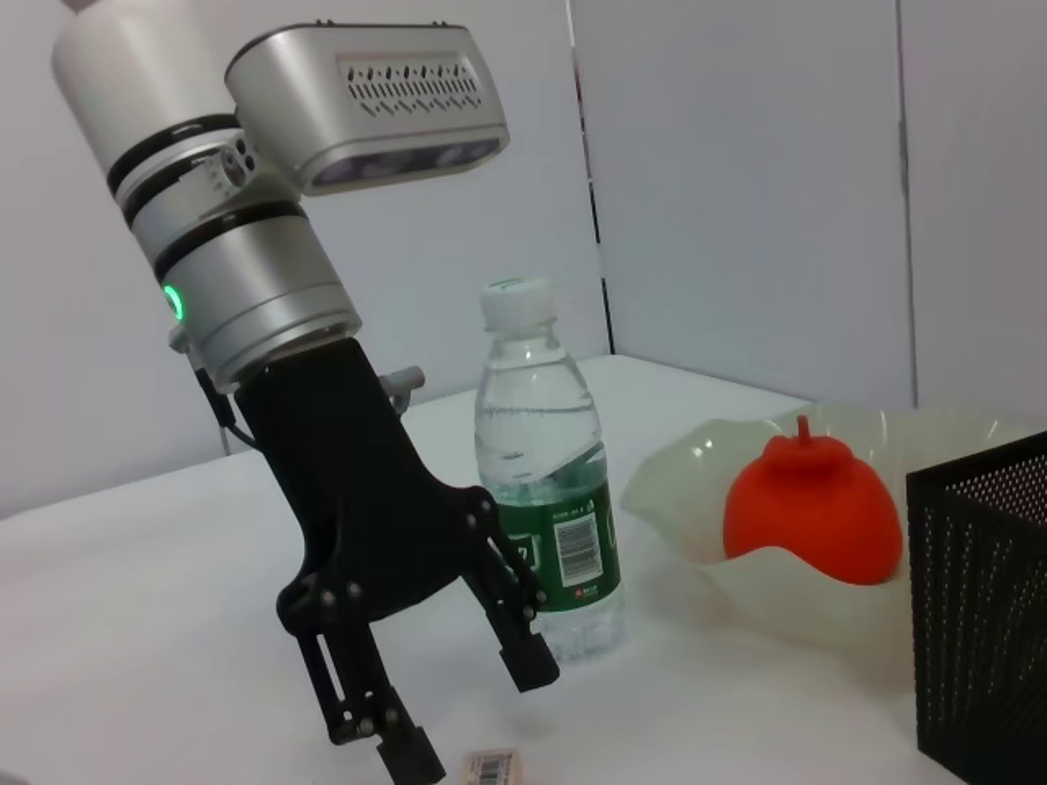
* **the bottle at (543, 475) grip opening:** 6 centimeters
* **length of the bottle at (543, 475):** 18 centimeters
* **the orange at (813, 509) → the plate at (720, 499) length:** 8 centimeters
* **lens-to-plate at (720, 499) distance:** 56 centimeters
